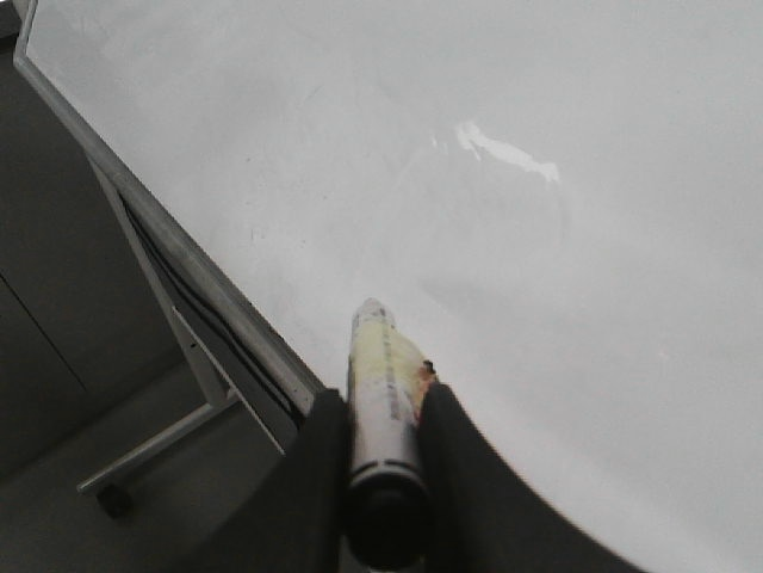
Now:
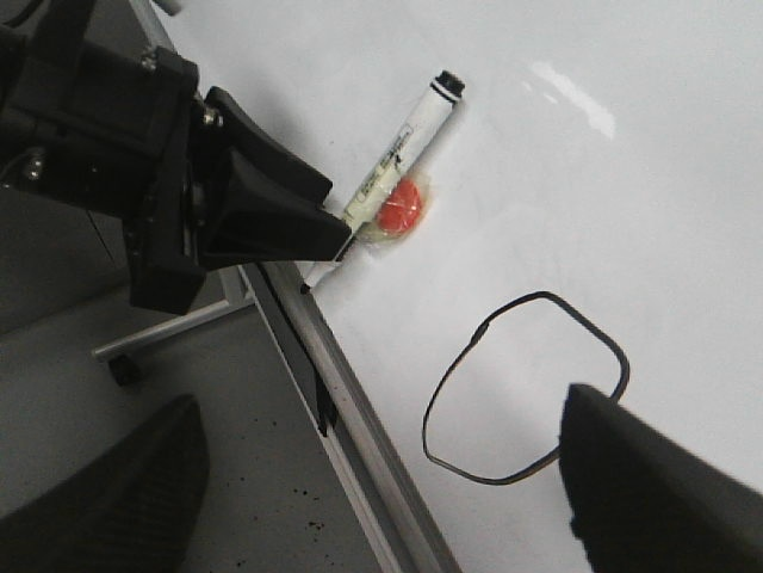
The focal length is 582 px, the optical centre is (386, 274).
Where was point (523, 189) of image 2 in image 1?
[425, 133]
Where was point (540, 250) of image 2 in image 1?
[452, 182]
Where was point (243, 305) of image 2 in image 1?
[227, 404]
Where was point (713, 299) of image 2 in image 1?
[610, 165]
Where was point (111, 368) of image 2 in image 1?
[100, 501]
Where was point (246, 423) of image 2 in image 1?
hidden
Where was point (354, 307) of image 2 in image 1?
[300, 304]
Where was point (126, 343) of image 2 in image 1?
[113, 471]
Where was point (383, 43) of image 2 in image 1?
[277, 55]
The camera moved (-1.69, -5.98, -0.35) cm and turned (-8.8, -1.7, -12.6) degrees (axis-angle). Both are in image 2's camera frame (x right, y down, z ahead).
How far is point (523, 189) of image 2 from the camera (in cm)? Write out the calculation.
Match in image 1: (425, 133)
Lens distortion: small
Corrected for the turn = (425, 133) rotated by (8.8, 1.7, 12.6) degrees = (486, 49)
Parallax in y = 49 - 189 = -140 px
Pixels from centre = 49 - 274 = -225 px
Depth = (focal length * move down - pixels from centre * move ahead) / parallax = (582 * (-5.98) - (-225) * (-0.35)) / (-140) = (-3480.36 - 78.75) / (-140) = -3559.11 / (-140) = 25.4 cm
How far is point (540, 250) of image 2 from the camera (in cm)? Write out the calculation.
Match in image 1: (452, 182)
Lens distortion: small
Corrected for the turn = (452, 182) rotated by (8.8, 1.7, 12.6) degrees = (501, 107)
Parallax in y = 107 - 250 = -143 px
Pixels from centre = 107 - 274 = -167 px
Depth = (focal length * move down - pixels from centre * move ahead) / parallax = (582 * (-5.98) - (-167) * (-0.35)) / (-143) = (-3480.36 - 58.45) / (-143) = -3538.81 / (-143) = 24.7 cm
